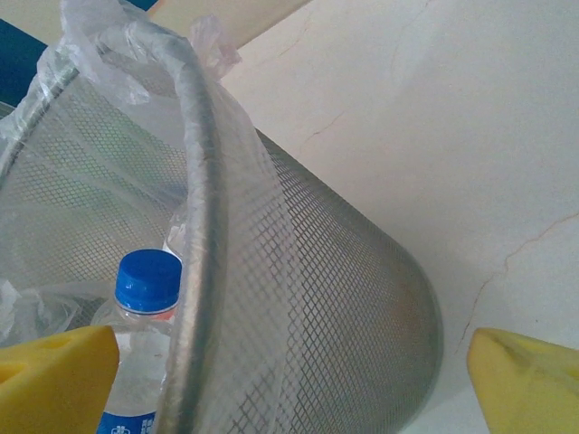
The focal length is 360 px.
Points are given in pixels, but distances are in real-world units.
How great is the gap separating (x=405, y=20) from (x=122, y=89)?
14.32 inches

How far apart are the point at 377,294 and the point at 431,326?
12.2 centimetres

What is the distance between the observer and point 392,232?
34.9cm

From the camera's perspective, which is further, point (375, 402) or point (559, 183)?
point (559, 183)

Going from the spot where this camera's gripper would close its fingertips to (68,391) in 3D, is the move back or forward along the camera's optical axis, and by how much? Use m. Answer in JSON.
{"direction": "back", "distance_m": 0.019}

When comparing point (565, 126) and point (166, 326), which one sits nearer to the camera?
point (166, 326)

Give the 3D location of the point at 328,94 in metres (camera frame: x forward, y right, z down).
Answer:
(0.450, 0.052, -0.156)

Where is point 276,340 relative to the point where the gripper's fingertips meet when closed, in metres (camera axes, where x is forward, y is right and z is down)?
(0.008, -0.005, 0.002)

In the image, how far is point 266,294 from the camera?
9.9cm

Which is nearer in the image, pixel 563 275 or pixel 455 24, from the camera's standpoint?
pixel 563 275

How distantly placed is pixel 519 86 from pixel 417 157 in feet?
0.340

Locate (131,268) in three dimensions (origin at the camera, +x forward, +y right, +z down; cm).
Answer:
(16.5, -7.3, 2.4)

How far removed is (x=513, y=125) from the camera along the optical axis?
306 millimetres

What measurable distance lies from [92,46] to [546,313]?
0.329 metres

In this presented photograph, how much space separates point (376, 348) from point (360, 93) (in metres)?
0.325

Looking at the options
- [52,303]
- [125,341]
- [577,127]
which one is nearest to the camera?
[125,341]

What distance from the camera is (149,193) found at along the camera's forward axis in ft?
0.874

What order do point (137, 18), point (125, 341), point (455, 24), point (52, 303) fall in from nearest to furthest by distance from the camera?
point (137, 18) < point (125, 341) < point (52, 303) < point (455, 24)

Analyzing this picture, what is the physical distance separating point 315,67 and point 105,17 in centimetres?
36.9

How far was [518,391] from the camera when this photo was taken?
0.246 ft

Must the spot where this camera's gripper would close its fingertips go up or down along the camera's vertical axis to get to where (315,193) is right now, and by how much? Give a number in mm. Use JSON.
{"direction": "up", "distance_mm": 45}

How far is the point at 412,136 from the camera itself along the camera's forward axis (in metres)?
0.364

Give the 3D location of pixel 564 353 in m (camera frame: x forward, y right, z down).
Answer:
(0.075, 0.059, 0.029)

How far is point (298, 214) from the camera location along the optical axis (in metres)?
0.138

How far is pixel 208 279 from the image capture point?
0.253ft

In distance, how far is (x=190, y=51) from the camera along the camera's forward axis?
0.114 metres

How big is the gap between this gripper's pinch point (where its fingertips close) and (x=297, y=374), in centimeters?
2.6
